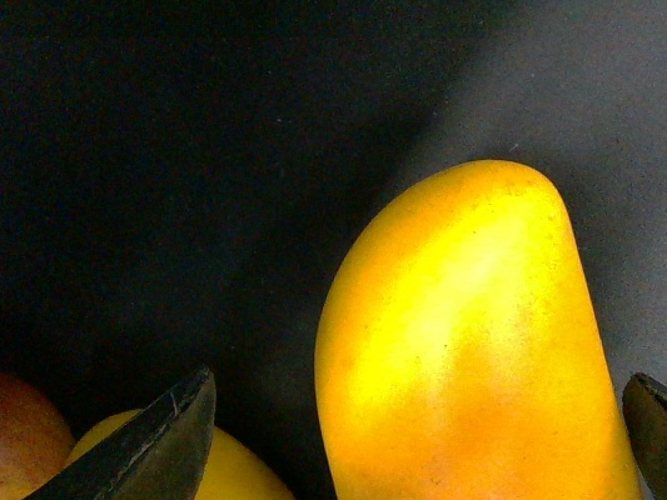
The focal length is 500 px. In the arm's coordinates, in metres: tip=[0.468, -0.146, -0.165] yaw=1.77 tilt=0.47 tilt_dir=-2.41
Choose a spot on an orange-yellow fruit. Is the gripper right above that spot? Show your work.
Orange-yellow fruit: pixel (479, 449)
Going straight down, the gripper lands at: (417, 389)
Offset right in the picture: about 0.014 m
Offset up in the picture: about -0.004 m
Picture right, in the arm's axes = (cos(yaw), sin(yaw)) = (cos(1.77), sin(1.77)) = (-0.198, 0.980)
Picture up, in the arm's axes = (-sin(yaw), cos(yaw)) = (-0.980, -0.198)
Move = offset right * picture right + offset up * picture up = 0.014 * (-0.198, 0.980) + (-0.004) * (-0.980, -0.198) = (0.001, 0.015) m
Goal = tip + move = (0.468, -0.146) + (0.001, 0.015) = (0.469, -0.131) m
Length of the move = sqrt(0.001^2 + 0.015^2) = 0.015 m
Lined up (within 0.02 m)? 0.015 < 0.02, so yes
